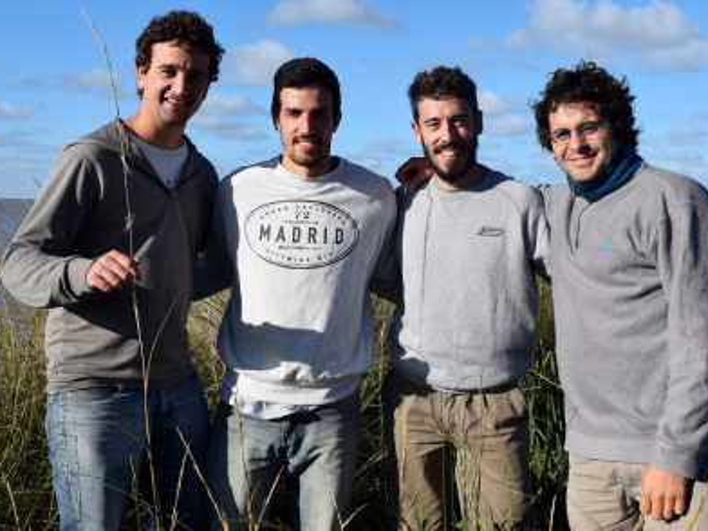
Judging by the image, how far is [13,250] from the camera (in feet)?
7.24

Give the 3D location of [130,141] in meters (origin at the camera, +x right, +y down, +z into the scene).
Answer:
(-0.77, -0.42, 2.41)

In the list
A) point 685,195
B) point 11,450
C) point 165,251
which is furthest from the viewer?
point 11,450

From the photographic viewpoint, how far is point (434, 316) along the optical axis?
8.35 ft

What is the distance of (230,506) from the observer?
2496 millimetres

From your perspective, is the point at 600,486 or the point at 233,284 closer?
the point at 600,486

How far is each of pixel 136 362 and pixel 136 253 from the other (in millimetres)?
362

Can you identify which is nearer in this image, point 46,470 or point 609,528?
point 609,528

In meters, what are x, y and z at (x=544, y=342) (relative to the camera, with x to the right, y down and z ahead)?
(1.29, 0.52, 4.75)

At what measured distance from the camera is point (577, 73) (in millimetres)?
2206

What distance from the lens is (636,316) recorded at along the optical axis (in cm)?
199

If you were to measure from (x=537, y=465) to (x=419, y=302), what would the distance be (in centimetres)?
133

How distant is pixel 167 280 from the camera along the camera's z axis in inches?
95.1

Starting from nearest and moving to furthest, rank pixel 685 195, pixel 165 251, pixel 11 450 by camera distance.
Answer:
pixel 685 195 < pixel 165 251 < pixel 11 450

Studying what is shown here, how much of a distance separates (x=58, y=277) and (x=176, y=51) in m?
0.94

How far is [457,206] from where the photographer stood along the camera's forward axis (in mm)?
2588

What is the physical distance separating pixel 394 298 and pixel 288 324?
1.78ft

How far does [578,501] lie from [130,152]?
1.83 meters

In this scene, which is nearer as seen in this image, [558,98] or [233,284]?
[558,98]

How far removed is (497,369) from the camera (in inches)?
98.9

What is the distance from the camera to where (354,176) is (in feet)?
8.61

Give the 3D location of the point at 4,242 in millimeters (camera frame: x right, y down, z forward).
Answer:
(-6547, -423, 13155)

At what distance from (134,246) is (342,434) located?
3.17 feet
